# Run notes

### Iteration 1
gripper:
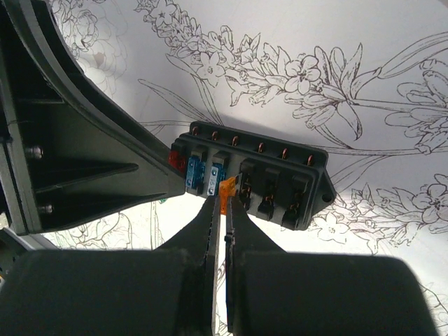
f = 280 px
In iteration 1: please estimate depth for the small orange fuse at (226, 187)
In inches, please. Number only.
5.7

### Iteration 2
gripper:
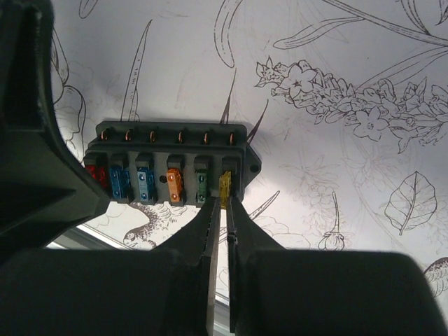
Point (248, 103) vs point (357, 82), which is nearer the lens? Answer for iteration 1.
point (357, 82)
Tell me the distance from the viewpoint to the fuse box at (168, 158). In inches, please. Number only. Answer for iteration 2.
6.0
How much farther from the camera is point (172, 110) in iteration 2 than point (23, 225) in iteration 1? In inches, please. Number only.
1.8
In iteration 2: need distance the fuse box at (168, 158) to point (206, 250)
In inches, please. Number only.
3.4
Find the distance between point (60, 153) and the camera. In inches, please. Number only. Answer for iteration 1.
5.3
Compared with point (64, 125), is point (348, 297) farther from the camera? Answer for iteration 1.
no
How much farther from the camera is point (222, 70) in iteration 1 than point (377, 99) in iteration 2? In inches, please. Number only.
0.9
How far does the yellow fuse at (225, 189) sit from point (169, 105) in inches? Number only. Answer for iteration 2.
2.5
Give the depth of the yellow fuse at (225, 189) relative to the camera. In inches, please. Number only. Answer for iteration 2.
5.8
